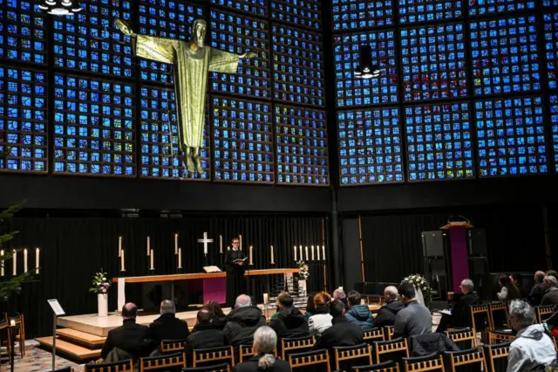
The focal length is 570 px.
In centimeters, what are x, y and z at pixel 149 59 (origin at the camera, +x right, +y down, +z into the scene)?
(-326, -317, 1425)

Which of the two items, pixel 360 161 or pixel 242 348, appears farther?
pixel 360 161

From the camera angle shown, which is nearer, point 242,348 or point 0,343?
point 242,348

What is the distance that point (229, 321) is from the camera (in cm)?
718

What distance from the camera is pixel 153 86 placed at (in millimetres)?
14734

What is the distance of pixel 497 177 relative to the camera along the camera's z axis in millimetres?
16656

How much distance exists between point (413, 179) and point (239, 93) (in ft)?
19.3

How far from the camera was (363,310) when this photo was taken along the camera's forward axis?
7883 millimetres

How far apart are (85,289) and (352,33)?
11048mm

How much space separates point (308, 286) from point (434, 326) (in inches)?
212

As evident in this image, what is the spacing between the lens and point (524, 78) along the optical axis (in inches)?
667

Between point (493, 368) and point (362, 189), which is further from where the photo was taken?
point (362, 189)

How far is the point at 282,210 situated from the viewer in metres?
16.6

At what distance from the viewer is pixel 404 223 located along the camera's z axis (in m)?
17.5

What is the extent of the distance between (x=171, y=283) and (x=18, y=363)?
359 centimetres

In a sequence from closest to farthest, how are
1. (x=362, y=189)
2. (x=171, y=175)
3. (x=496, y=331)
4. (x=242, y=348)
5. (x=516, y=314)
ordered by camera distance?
(x=516, y=314), (x=242, y=348), (x=496, y=331), (x=171, y=175), (x=362, y=189)

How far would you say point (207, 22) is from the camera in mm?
15773

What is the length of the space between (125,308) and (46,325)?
6.94m

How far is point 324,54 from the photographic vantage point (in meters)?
18.2

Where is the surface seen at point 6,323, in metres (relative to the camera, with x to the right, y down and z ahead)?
(-4.55, 2.29, 9.44)

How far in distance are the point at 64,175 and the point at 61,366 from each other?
200 inches

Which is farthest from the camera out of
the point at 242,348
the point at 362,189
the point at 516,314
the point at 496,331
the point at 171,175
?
the point at 362,189

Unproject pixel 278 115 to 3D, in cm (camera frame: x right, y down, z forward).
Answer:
(-1, -210, 1694)
